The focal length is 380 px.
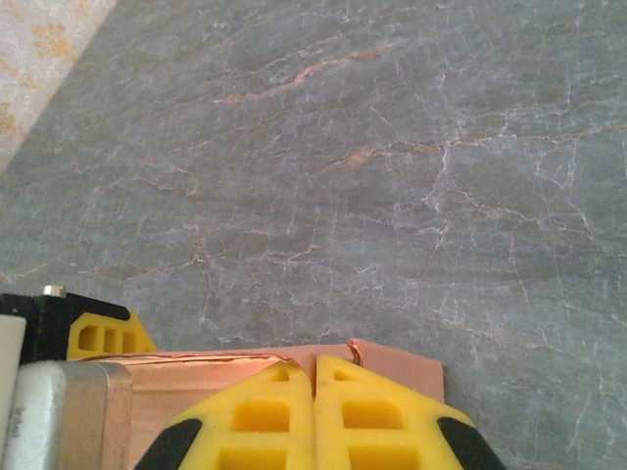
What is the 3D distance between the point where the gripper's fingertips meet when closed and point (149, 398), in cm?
5.7

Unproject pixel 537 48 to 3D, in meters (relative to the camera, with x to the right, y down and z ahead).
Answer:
(0.143, -0.119, 0.246)

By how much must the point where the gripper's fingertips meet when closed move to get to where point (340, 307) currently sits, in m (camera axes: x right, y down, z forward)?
(0.014, 0.012, 0.145)

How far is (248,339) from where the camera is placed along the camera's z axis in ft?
0.852

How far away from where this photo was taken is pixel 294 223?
0.280 m

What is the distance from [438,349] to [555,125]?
0.147 m

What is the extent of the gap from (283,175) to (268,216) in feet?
0.117

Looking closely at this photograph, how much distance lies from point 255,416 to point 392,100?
0.848 ft

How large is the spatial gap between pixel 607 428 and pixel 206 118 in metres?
0.374

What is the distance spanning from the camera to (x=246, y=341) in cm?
26.0

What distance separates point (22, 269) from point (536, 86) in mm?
522

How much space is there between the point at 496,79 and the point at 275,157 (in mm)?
170

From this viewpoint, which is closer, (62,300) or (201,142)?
(62,300)

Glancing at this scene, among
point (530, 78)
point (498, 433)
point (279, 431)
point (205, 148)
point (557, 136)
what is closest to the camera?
point (279, 431)

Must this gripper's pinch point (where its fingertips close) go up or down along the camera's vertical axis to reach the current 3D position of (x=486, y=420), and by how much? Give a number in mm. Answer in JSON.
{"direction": "down", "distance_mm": 56}

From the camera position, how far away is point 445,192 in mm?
237

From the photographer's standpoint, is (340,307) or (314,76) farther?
(314,76)

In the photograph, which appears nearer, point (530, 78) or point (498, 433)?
point (498, 433)

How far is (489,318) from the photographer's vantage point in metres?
0.199

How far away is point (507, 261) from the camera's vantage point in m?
0.206

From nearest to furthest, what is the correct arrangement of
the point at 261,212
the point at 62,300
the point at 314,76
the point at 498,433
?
the point at 62,300, the point at 498,433, the point at 261,212, the point at 314,76

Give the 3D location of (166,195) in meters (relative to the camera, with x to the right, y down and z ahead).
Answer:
(-0.143, -0.034, 0.360)

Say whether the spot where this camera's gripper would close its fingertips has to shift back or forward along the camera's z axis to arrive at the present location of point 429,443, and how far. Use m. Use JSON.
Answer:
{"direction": "back", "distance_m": 0.036}

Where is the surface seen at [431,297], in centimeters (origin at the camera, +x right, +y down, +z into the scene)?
(6.5, 3.7, 21.7)

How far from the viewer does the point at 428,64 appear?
11.06 inches

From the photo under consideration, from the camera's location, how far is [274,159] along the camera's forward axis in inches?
12.36

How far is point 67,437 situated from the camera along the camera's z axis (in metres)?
0.081
